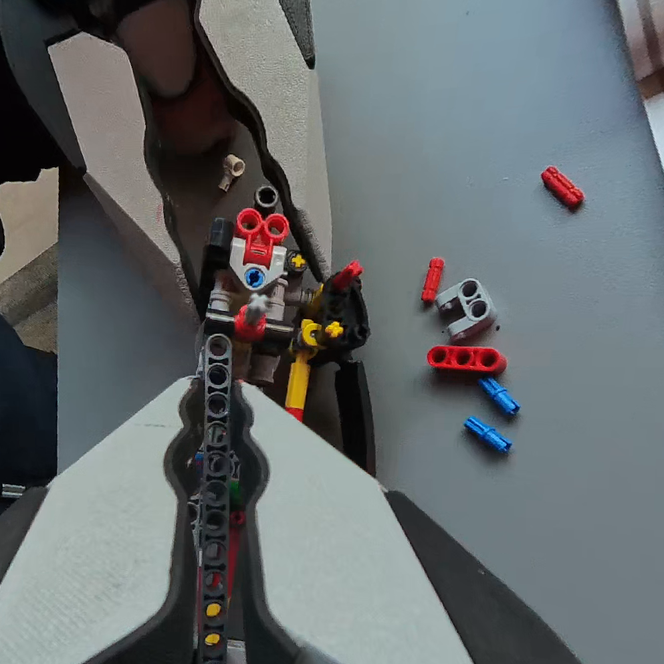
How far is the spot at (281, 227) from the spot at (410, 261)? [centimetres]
roughly 6.7 cm
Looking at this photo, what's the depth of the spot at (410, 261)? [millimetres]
roughly 223 mm
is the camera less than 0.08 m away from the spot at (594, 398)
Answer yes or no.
no
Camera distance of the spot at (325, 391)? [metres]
roughly 0.224 m
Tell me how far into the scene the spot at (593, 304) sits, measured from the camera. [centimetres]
roughly 18.7 cm
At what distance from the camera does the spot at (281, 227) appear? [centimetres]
roughly 17.2 cm
